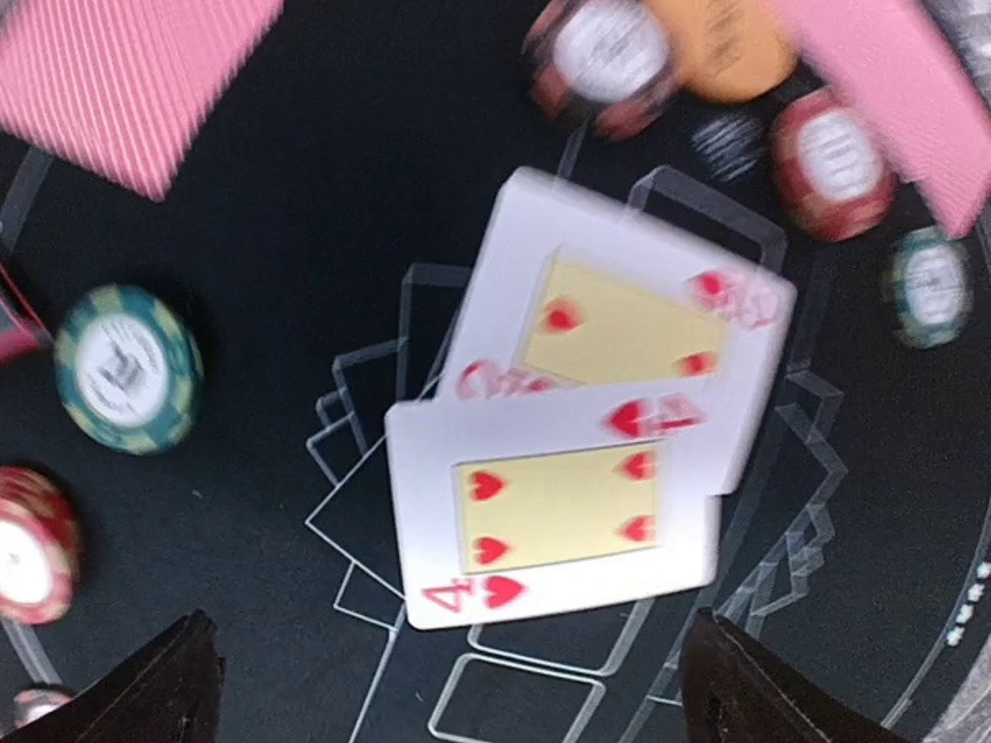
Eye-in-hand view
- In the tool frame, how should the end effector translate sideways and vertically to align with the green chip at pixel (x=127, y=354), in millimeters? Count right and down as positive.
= (-80, -38)
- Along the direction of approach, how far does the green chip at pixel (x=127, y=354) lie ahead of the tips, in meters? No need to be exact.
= 0.05
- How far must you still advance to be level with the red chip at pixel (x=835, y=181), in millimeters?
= 78
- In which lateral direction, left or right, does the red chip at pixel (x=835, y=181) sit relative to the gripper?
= right
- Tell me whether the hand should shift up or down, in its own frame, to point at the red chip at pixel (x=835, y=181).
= up
